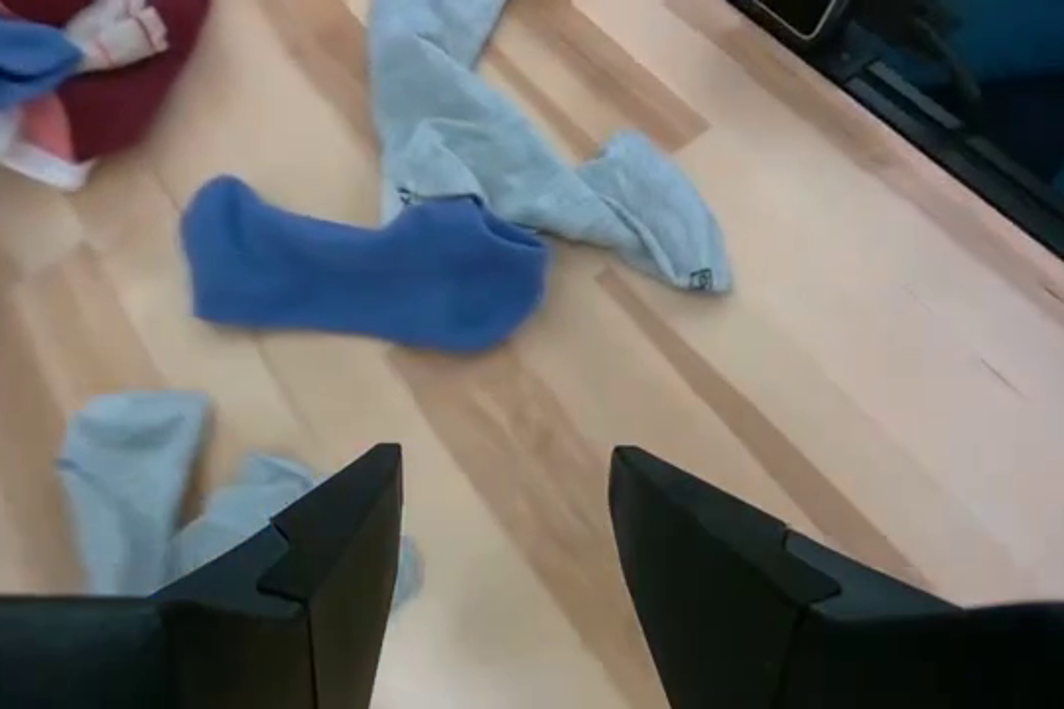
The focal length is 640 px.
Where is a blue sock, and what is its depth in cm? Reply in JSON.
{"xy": [430, 282], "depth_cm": 25.5}
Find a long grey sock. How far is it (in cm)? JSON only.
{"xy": [465, 146], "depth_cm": 27.9}
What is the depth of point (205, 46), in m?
0.34
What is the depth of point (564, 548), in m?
0.23
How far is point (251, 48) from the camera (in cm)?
33.9
